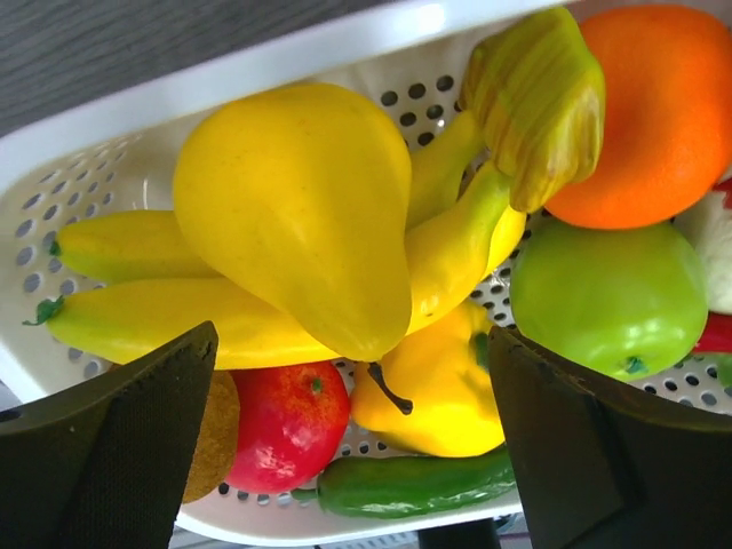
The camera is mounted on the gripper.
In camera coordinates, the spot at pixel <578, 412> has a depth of 3.6 in.
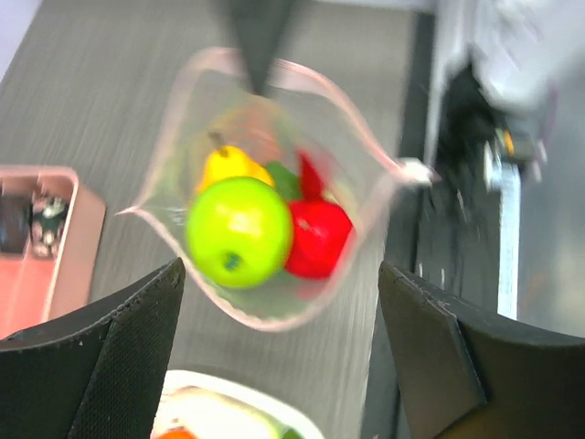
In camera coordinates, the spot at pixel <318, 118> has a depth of 8.5 in.
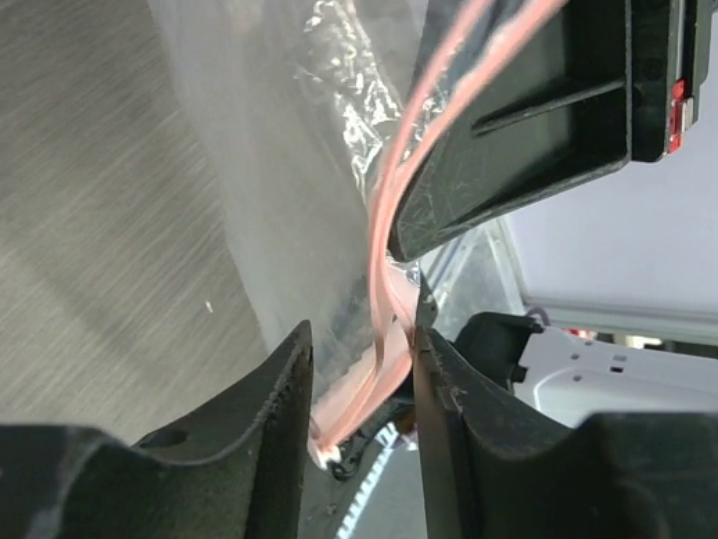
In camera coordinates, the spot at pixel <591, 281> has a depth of 28.9 in.
